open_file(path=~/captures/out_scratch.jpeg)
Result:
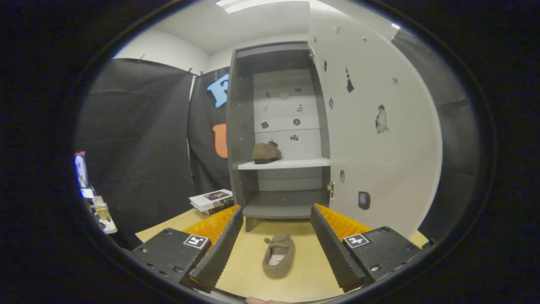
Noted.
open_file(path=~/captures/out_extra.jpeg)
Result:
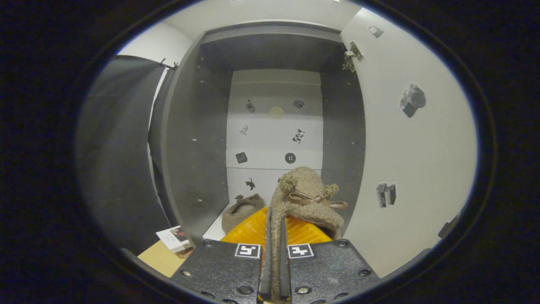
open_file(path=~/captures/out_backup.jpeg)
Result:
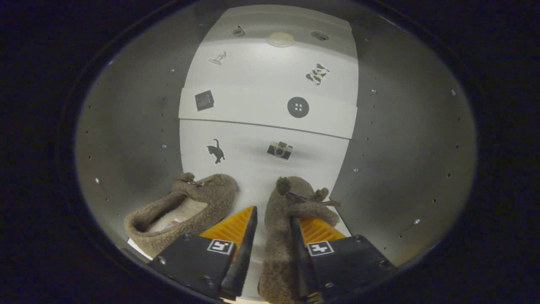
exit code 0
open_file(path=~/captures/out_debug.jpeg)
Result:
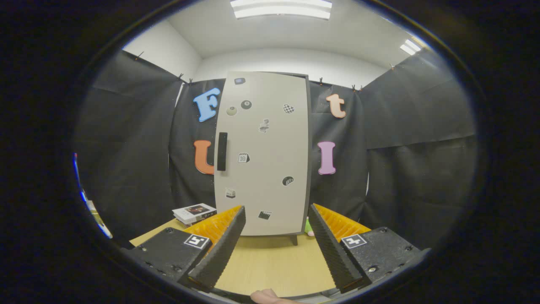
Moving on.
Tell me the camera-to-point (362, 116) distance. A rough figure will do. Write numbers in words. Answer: Forty-three inches.
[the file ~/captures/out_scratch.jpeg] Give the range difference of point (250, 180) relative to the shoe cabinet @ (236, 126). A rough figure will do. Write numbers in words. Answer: Five inches.
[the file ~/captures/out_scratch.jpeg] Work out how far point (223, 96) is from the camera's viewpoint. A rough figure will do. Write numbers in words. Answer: Thirty-eight inches.
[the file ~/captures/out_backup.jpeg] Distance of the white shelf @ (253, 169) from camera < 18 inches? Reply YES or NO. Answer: YES.
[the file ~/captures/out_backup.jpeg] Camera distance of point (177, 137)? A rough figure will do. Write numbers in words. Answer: Nine inches.
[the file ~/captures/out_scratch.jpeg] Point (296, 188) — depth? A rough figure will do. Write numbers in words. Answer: Twenty-nine inches.
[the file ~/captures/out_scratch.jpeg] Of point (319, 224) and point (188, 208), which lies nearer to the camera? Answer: Point (319, 224).
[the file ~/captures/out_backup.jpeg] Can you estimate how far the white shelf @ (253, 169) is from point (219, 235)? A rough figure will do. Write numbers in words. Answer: Seven inches.
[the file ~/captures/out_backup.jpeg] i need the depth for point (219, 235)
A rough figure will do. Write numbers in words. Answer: Three inches.
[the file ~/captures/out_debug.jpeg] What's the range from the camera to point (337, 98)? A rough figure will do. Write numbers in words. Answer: Forty-four inches.
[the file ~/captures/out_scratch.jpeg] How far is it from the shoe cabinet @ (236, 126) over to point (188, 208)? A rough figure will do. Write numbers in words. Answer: Thirty-eight inches.
